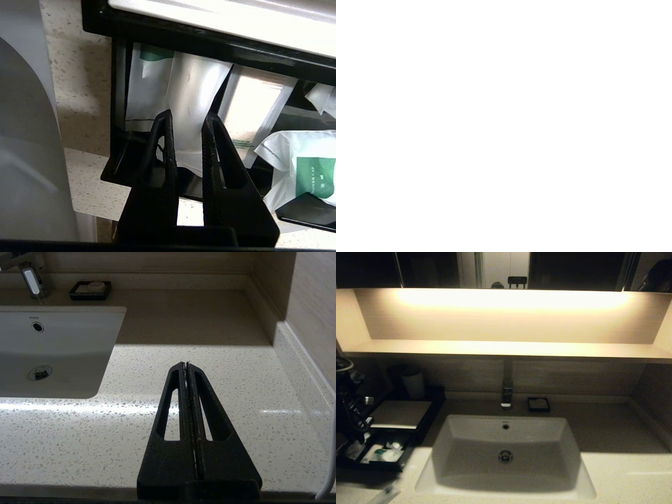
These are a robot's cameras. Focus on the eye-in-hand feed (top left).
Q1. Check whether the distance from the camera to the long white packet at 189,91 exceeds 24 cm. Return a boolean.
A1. false

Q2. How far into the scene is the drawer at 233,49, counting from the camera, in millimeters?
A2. 92 mm

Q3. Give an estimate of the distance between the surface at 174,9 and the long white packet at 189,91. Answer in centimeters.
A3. 4.6 cm

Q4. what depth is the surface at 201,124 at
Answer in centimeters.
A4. 13.4 cm

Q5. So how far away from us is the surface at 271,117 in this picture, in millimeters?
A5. 152 mm

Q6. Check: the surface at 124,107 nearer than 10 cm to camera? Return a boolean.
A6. false

